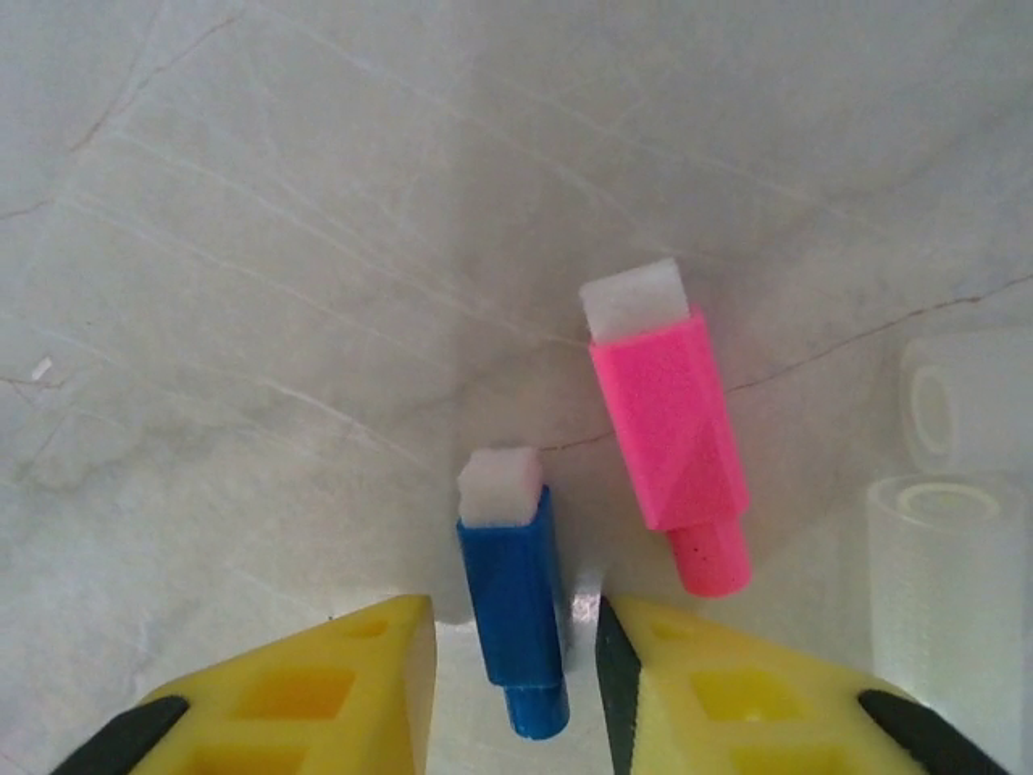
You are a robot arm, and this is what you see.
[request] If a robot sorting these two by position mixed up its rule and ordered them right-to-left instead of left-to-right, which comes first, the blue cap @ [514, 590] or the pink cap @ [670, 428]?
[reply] the pink cap
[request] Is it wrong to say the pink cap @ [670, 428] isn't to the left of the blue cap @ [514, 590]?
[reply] no
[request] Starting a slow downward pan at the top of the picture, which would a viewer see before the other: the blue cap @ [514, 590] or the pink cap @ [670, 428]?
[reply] the pink cap
